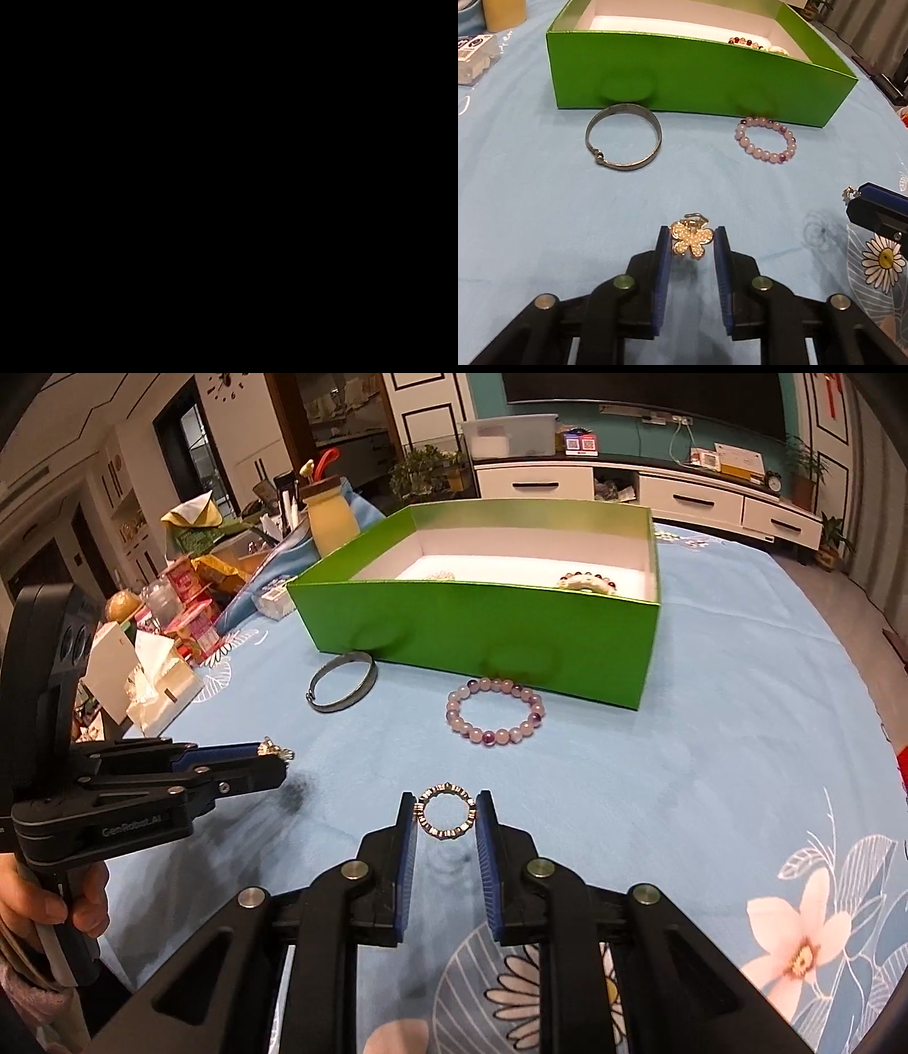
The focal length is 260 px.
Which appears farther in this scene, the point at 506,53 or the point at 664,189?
the point at 506,53

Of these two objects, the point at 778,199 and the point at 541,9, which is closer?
the point at 778,199

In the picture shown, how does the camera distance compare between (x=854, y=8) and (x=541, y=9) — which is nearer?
(x=541, y=9)

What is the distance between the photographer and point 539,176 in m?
0.160

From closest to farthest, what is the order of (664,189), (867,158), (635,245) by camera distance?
(635,245) → (664,189) → (867,158)

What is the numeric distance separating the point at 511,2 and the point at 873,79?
2.255 meters

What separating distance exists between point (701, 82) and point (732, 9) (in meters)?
0.216

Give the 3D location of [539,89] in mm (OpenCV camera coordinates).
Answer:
(-134, -84, 204)

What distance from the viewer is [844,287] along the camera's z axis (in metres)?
0.158

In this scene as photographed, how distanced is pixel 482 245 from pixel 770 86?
24.8cm

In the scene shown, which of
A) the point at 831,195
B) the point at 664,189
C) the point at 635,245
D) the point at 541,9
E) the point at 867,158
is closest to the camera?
the point at 635,245

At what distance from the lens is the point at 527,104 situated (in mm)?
191

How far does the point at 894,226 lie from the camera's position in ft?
0.355

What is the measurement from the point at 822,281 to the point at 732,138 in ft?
0.451

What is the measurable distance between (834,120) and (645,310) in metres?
0.301

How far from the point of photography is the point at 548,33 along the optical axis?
136 millimetres

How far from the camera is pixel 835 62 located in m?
0.222

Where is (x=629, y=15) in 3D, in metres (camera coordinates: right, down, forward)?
(-0.077, -0.234, 0.304)

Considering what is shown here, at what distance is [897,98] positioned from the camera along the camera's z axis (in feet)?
4.526

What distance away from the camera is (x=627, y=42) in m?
0.153

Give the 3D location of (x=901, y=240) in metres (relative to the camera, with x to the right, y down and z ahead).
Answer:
(0.123, 0.035, 0.105)

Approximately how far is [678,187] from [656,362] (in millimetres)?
114

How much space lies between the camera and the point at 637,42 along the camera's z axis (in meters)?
0.154
